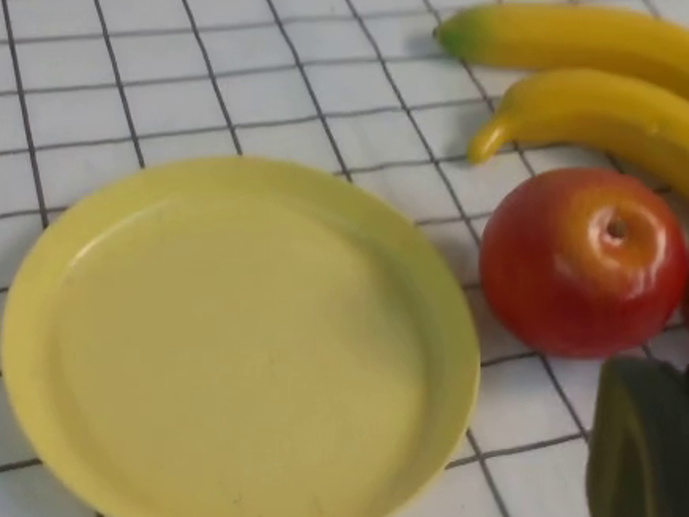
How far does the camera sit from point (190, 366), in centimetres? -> 38.3 cm.
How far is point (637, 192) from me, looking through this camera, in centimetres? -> 38.8 cm.
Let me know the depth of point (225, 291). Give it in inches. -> 16.1 in.
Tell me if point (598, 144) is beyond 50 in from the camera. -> No.
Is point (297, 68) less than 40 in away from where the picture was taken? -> Yes.
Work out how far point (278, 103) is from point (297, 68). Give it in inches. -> 1.3 in.
